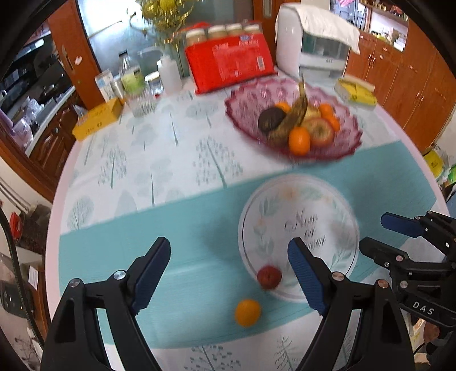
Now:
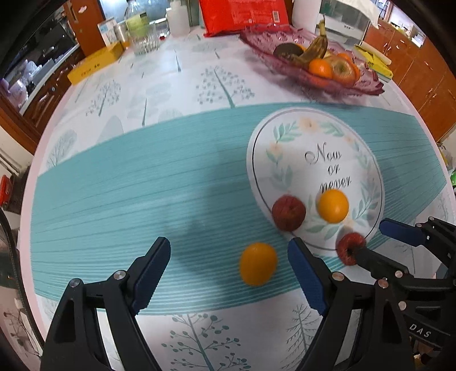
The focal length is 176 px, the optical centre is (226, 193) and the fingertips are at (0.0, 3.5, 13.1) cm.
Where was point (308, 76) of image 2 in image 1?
[288, 150]
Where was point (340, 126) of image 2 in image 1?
[319, 188]
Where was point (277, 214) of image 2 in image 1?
[259, 280]
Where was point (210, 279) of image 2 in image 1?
[215, 323]
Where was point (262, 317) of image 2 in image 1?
[255, 346]
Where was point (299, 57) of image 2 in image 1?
[279, 129]
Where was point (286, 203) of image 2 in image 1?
[265, 273]
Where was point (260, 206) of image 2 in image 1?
[248, 271]
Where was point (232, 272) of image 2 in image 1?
[230, 318]
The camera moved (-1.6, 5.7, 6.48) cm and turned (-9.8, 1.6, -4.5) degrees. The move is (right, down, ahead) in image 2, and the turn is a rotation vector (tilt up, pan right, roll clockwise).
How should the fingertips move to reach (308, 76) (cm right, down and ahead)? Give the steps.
In image 1: (288, 150)
Lens distortion: too large to triangulate
Depth by eye ≈ 16.8 cm
Right of the camera ≈ 10.4 cm
Down from the camera ≈ -14.9 cm
From the fingertips = (right, down, depth) - fingertips = (10.4, -14.9, 16.8) - (0.0, 3.5, 13.1) = (10.4, -18.4, 3.7) cm
If I closed now, would that point be between the fingertips? no
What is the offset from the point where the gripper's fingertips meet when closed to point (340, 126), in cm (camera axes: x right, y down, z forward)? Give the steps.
In image 1: (319, 188)
Lens distortion: too large to triangulate
Depth by eye ≈ 21.2 cm
Right of the camera ≈ 17.4 cm
Down from the camera ≈ -10.2 cm
From the fingertips = (right, down, depth) - fingertips = (17.4, -10.2, 21.2) - (0.0, 3.5, 13.1) = (17.4, -13.7, 8.1) cm
If I closed now, would that point be between the fingertips? no
